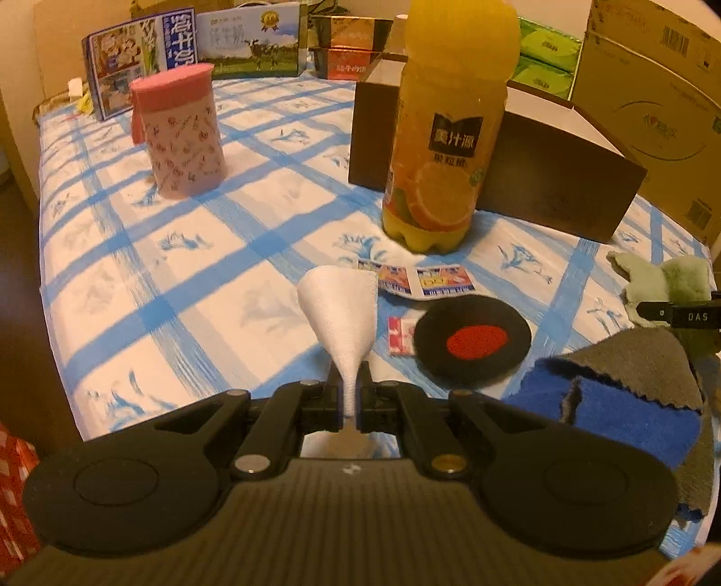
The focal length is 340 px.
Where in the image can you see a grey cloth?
(640,370)

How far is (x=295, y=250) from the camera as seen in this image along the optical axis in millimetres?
283

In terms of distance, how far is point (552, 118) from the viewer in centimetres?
44.4

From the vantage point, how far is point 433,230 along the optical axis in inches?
11.03

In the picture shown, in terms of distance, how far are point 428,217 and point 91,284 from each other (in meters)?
0.31

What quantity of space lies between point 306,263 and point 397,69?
1.266 feet

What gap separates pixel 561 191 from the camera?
306mm

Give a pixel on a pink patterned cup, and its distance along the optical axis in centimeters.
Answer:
(180,135), 28.1 centimeters

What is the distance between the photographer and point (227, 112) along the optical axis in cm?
52.1

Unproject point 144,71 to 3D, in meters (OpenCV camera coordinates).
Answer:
(-0.479, -0.494, 0.548)

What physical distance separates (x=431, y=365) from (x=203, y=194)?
0.946 feet

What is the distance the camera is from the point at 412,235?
0.948 ft

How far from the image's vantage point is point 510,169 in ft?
1.00

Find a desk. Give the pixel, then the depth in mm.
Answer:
(134,312), 223 mm

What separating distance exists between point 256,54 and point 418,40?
2.295ft

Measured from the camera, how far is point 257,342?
0.22 meters

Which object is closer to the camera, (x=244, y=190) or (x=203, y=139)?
(x=203, y=139)

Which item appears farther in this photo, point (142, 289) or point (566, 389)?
point (142, 289)

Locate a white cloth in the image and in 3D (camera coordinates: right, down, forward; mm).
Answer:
(342,312), at (-4, 11, 141)

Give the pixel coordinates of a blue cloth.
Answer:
[630,420]

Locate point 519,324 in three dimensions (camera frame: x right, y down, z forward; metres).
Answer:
(0.121, 0.028, 0.222)

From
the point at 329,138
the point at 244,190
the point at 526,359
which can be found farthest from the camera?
the point at 329,138

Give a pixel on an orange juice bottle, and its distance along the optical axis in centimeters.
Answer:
(446, 149), 22.5 centimeters
